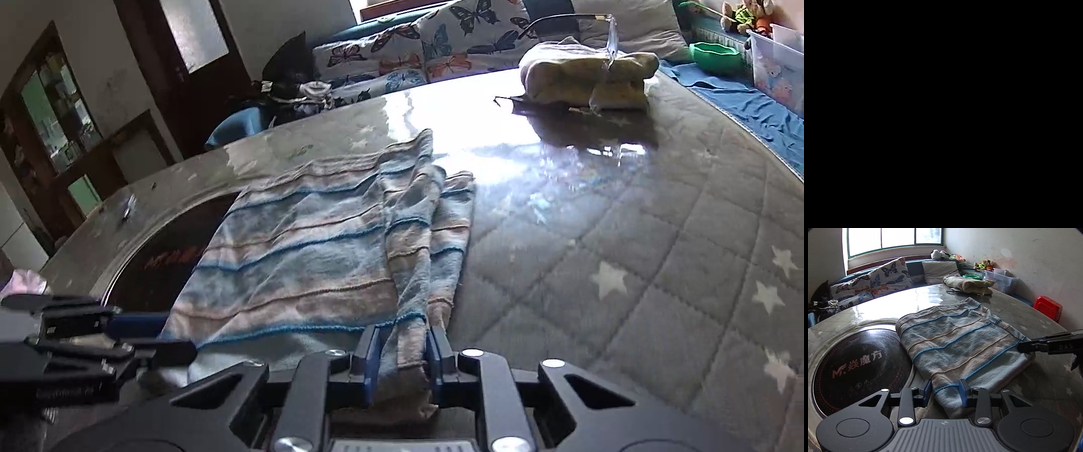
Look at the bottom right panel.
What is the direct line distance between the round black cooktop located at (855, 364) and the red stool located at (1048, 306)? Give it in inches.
60.6
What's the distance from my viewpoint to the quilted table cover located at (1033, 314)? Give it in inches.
15.6
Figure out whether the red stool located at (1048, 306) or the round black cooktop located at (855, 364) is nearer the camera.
round black cooktop
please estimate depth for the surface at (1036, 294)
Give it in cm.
138.1
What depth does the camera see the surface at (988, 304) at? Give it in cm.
41.5
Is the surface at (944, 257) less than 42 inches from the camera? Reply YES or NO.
NO
